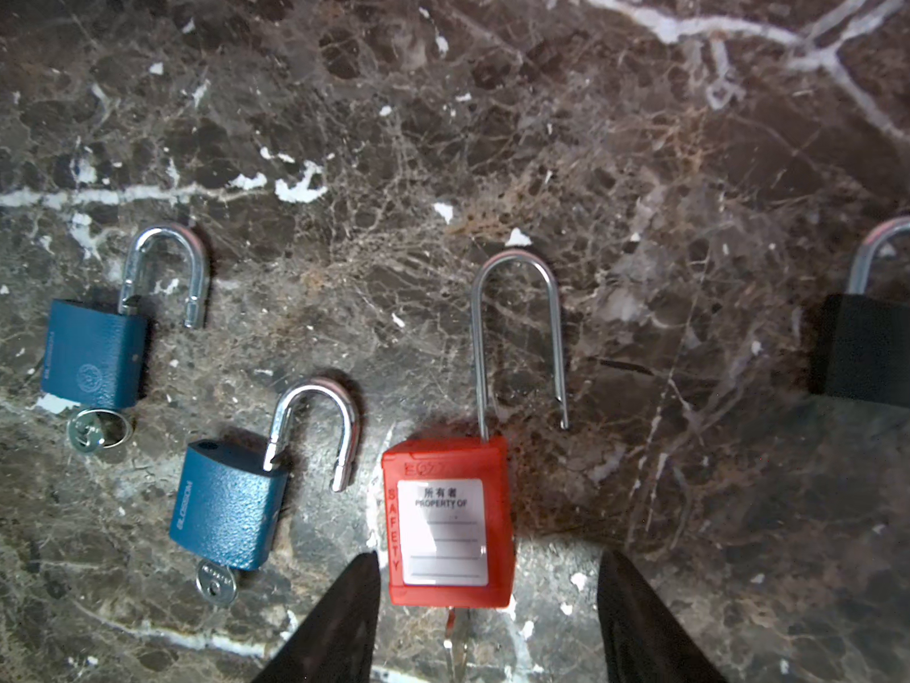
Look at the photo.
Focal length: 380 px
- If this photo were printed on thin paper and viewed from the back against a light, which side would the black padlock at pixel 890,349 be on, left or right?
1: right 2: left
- 2
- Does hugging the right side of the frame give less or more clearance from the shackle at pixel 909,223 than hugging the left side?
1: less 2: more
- 1
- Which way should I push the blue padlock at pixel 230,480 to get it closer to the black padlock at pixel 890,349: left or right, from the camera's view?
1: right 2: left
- 1
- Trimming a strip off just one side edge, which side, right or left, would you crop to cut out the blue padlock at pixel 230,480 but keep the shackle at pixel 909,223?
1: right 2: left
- 2
